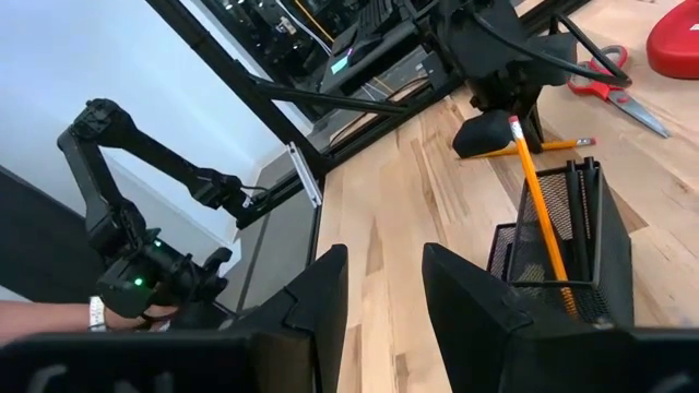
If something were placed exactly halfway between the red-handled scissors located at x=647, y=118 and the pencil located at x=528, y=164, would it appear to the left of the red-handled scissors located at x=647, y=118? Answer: yes
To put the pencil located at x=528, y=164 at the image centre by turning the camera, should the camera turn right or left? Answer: right
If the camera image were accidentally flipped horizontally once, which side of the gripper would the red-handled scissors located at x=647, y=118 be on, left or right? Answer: left
